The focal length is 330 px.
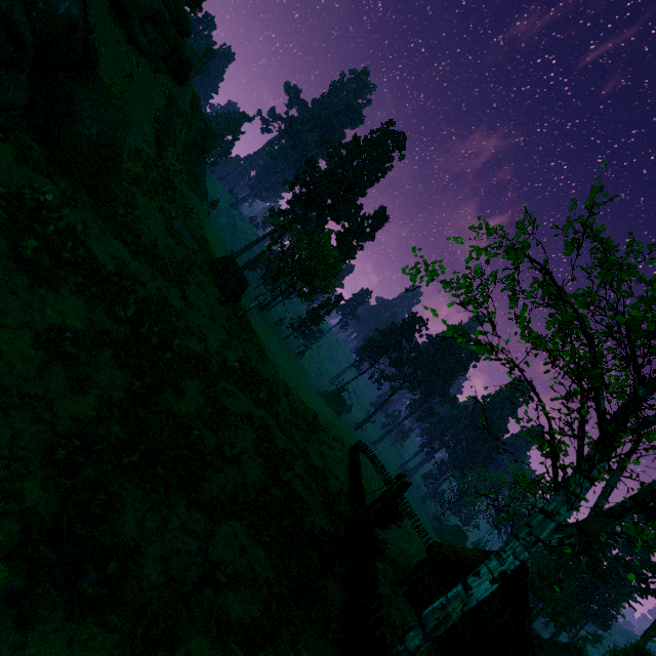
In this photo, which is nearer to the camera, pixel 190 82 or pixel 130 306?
pixel 130 306

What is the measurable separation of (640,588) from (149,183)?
9861cm

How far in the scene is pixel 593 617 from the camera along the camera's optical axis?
7219cm

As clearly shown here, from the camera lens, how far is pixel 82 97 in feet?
43.8

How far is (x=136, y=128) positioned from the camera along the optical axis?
70.2ft

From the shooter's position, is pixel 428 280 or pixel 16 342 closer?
pixel 16 342

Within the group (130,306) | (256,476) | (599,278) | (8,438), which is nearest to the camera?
(8,438)

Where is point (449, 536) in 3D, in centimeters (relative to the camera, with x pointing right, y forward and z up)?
(2421, 6538, -4157)

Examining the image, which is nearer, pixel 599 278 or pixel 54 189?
pixel 599 278

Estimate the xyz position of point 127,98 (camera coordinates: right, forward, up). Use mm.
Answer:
(-12629, 20672, 14438)

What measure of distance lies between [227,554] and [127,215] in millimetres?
16390

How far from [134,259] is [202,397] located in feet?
25.4

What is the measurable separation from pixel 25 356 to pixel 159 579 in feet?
17.6

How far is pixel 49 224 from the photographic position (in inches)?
411

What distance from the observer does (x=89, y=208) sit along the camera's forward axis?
14.1 m

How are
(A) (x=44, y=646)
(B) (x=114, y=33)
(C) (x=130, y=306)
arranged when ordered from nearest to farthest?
(A) (x=44, y=646), (C) (x=130, y=306), (B) (x=114, y=33)

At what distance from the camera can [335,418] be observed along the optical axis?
60.3 m

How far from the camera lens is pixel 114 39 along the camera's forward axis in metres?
19.2

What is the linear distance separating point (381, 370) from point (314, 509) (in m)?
66.1

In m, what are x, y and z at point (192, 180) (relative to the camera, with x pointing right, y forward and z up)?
(-13.44, 32.47, 14.56)

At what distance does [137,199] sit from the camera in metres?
18.3

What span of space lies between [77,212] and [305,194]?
43003 mm

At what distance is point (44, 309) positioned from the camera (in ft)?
25.9
